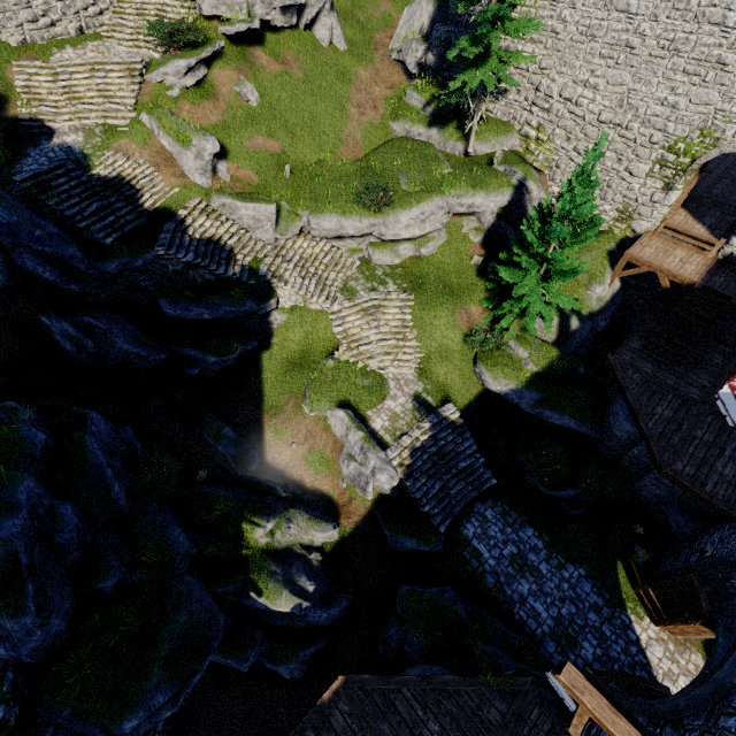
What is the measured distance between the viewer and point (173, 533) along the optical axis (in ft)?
39.8

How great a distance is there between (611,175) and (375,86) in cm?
1422

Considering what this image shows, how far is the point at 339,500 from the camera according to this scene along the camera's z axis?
54.5 feet

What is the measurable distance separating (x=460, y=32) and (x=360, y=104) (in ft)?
20.5

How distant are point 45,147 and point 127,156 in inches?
128

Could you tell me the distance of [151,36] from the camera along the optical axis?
16.7 meters

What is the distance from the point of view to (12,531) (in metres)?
8.58

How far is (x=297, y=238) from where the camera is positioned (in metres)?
18.9

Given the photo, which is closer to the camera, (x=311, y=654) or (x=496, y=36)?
(x=311, y=654)

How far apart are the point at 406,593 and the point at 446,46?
90.0 feet

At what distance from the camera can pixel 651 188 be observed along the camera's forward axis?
17.8m

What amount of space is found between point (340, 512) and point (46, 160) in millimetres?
19451

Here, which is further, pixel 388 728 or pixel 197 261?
pixel 197 261

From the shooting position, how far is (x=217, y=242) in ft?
56.3

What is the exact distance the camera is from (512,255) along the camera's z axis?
17.0 meters

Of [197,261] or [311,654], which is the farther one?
[197,261]

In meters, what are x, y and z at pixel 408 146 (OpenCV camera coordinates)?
(2.17, -11.78, 19.58)

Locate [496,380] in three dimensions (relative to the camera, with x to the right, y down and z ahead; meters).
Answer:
(5.98, 0.56, 17.17)

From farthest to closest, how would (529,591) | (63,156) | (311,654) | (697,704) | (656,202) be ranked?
(656,202) → (63,156) → (529,591) → (311,654) → (697,704)

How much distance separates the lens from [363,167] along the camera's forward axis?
66.3ft

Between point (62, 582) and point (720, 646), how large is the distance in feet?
59.6

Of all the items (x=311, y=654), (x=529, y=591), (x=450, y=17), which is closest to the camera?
(x=311, y=654)

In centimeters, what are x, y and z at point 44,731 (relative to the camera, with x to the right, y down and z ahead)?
(-800, 899, 909)
